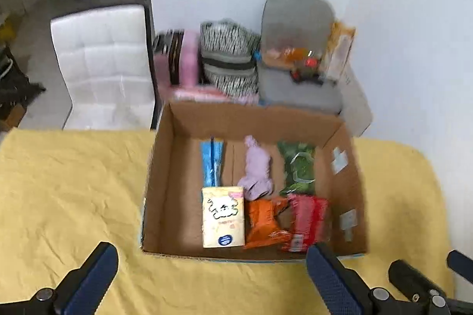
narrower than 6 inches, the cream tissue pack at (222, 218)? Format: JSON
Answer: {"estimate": true}
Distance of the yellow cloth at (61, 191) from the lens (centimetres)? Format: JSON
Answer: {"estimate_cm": 41}
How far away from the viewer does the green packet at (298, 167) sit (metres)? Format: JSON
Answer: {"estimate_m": 0.39}
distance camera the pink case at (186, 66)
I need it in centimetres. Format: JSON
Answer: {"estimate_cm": 98}
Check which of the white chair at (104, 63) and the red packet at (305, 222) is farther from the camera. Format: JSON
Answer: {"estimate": "white chair"}
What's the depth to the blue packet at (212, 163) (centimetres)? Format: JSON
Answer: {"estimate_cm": 42}
